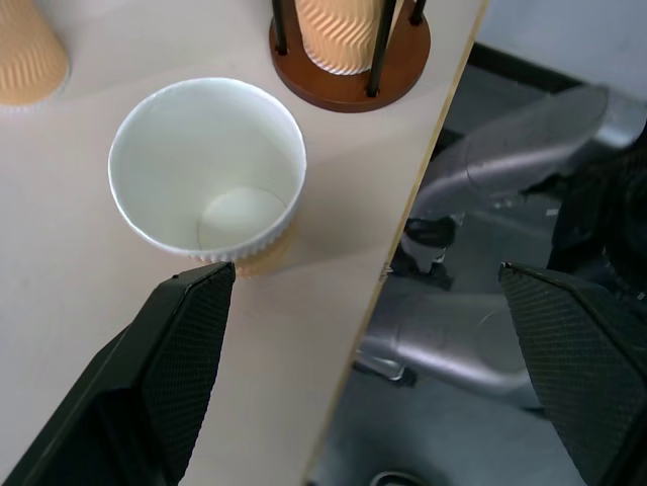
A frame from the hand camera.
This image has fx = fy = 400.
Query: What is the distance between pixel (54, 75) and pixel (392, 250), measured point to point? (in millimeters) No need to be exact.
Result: about 228 millimeters
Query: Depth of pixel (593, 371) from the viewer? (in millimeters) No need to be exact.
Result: about 68 millimeters
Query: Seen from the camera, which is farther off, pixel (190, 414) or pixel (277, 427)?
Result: pixel (277, 427)
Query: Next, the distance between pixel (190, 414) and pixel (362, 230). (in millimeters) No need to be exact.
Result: about 178 millimeters
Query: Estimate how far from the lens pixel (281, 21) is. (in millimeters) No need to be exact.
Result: about 229 millimeters
